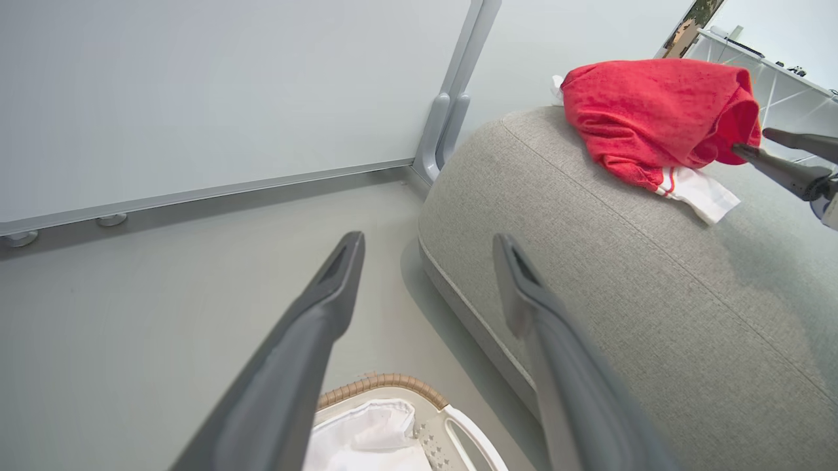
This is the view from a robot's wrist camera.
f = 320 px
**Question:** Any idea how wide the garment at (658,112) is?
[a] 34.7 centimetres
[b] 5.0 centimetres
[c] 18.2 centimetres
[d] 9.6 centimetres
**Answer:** c

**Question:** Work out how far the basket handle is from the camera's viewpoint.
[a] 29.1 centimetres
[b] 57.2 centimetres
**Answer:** a

